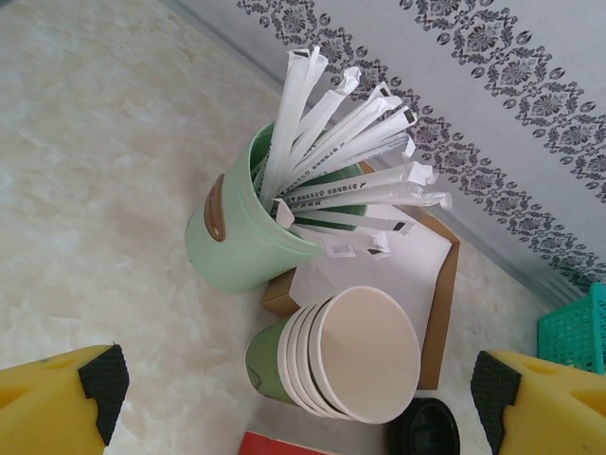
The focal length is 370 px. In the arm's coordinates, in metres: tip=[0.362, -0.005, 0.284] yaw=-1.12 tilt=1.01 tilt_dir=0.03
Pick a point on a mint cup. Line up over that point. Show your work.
Mint cup: pixel (239, 248)
Spot straight below the gripper: (121, 389)
Gap right in the picture ≈ 0.052 m
Gap up in the picture ≈ 0.101 m
Picture right, in the arm's axes = (cos(yaw), sin(yaw)) = (cos(-1.12), sin(-1.12)) = (0.436, -0.900)
Picture up, in the arm's axes = (-sin(yaw), cos(yaw)) = (0.900, 0.436)
Move = gap right × picture right + gap up × picture up = 0.052 × (0.436, -0.900) + 0.101 × (0.900, 0.436) = (0.114, -0.003) m
Target = tip + move = (0.362, -0.005) + (0.114, -0.003) = (0.476, -0.008) m
Distance to move = √(0.114² + (-0.003)²) = 0.114 m
Lined up to begin with (within 0.02 m)? 0.114 ≥ 0.02, so no
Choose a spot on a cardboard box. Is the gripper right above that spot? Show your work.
Cardboard box: pixel (276, 300)
Spot straight below the gripper: (121, 389)
Gap right in the picture ≈ 0.122 m
Gap up in the picture ≈ 0.082 m
Picture right, in the arm's axes = (cos(yaw), sin(yaw)) = (cos(-1.12), sin(-1.12)) = (0.436, -0.900)
Picture up, in the arm's axes = (-sin(yaw), cos(yaw)) = (0.900, 0.436)
Move = gap right × picture right + gap up × picture up = 0.122 × (0.436, -0.900) + 0.082 × (0.900, 0.436) = (0.127, -0.074) m
Target = tip + move = (0.362, -0.005) + (0.127, -0.074) = (0.489, -0.079) m
Distance to move = √(0.127² + (-0.074)²) = 0.147 m
Lined up (within 0.02 m)? 0.147 ≥ 0.02, so no
